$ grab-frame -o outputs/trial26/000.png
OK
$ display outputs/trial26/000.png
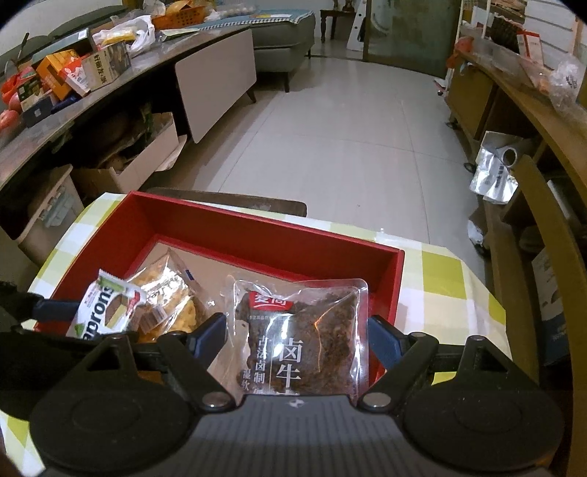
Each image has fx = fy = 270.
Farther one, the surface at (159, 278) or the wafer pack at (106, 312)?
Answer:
surface at (159, 278)
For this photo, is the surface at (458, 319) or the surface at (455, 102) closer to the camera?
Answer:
surface at (458, 319)
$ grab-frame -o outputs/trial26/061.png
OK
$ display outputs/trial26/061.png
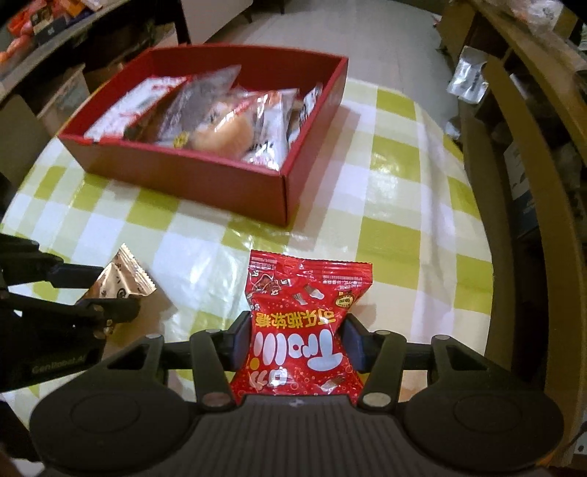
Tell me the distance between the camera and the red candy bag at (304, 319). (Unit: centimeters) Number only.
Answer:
13.8
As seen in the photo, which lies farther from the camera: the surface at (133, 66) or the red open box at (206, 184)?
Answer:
surface at (133, 66)
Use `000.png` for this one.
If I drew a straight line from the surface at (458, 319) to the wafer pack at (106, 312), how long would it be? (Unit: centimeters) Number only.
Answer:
31.9
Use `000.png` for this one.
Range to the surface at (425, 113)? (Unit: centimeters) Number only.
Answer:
111.7
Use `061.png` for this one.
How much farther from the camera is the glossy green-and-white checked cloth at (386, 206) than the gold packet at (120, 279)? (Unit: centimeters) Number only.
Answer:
6.3
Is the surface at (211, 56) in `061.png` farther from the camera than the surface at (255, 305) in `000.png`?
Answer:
yes
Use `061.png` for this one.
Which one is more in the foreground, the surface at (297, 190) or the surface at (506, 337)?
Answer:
surface at (297, 190)
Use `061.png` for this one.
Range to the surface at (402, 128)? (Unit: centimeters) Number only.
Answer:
28.3
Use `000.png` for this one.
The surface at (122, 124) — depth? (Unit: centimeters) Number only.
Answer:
55.0
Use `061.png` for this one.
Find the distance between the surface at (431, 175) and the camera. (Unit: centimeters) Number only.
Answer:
25.9
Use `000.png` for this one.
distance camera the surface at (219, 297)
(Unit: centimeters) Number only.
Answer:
25.5
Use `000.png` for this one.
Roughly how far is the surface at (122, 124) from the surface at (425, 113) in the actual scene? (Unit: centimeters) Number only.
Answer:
128.3
